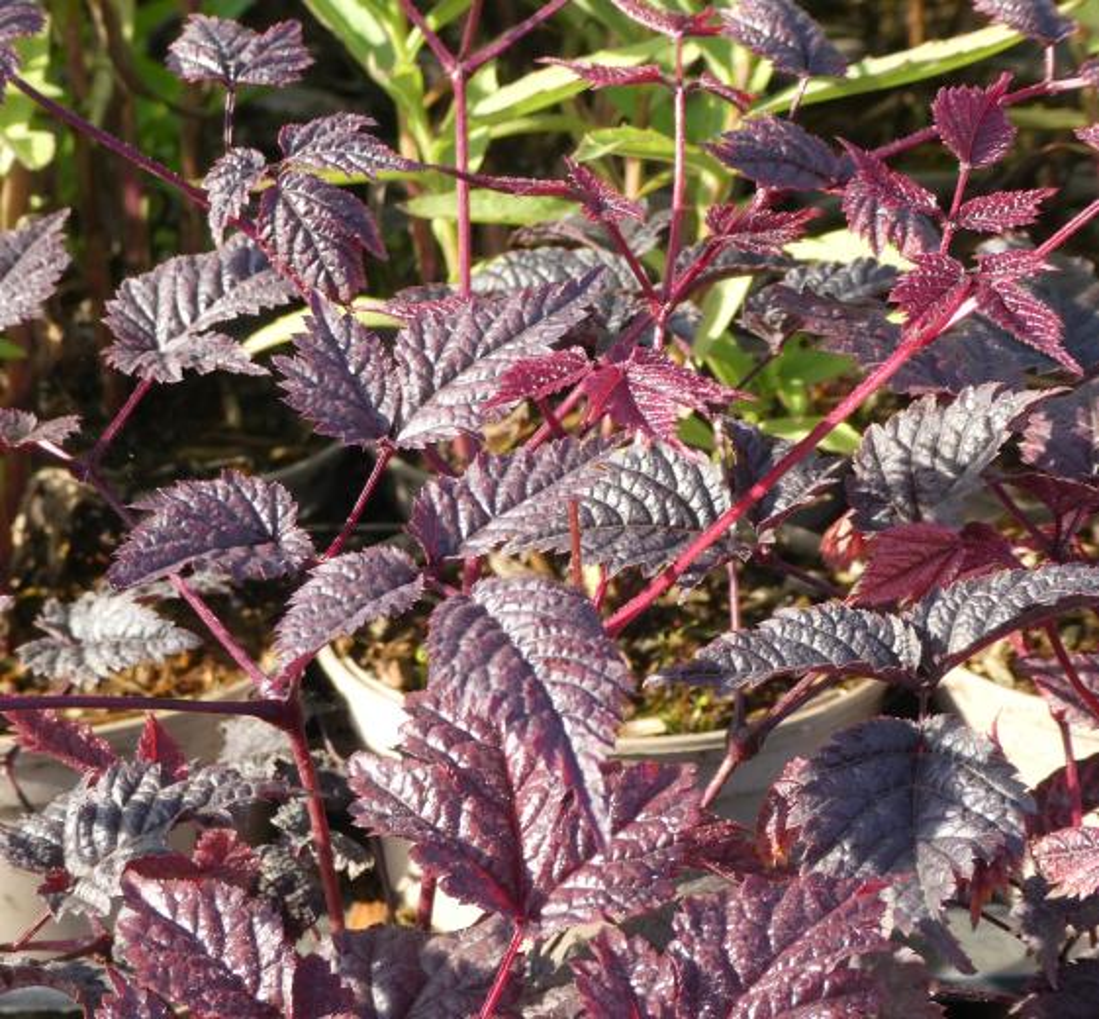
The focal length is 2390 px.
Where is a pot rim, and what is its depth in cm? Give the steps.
Pixel: (620, 743)
Edge pixels: (318, 661), (882, 692)
Apparent size = sqrt((882 - 318)**2 + (692 - 661)**2) = 565 px
Actual size ~ 17.9 cm
Distance from the camera = focal length * actual size / apparent size = 2390 * 17.9 / 565 = 75.7 cm
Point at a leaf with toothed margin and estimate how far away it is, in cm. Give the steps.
Pixel: (522, 820)
Edge pixels: (353, 761), (674, 871)
Apparent size = sqrt((674 - 353)**2 + (871 - 761)**2) = 339 px
Actual size ~ 7.6 cm
Distance from the camera = focal length * actual size / apparent size = 2390 * 7.6 / 339 = 53.6 cm
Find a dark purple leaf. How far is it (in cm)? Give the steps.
Pixel: (806, 649)
Edge pixels: (657, 677), (917, 635)
Apparent size = sqrt((917 - 657)**2 + (677 - 635)**2) = 263 px
Actual size ~ 6.1 cm
Distance from the camera = focal length * actual size / apparent size = 2390 * 6.1 / 263 = 55.4 cm
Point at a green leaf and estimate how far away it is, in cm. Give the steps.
Pixel: (902, 67)
Edge pixels: (755, 110), (1021, 36)
Apparent size = sqrt((1021 - 755)**2 + (110 - 36)**2) = 276 px
Actual size ~ 8.8 cm
Distance from the camera = focal length * actual size / apparent size = 2390 * 8.8 / 276 = 76.2 cm
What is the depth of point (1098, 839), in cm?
58.3
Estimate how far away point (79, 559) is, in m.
0.896
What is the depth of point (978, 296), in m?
0.552
